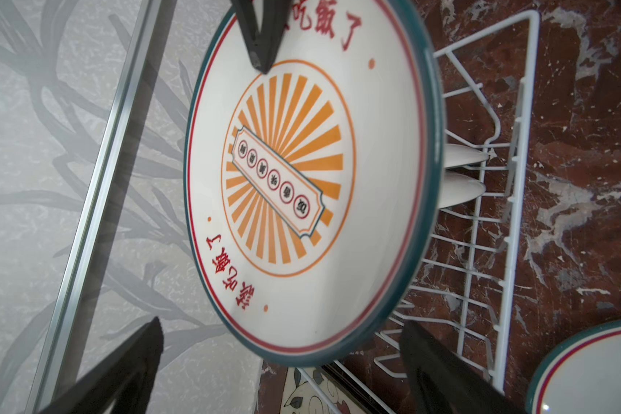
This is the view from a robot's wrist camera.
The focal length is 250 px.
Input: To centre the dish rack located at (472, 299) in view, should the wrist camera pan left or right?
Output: right
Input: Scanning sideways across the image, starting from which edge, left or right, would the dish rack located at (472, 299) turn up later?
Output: left
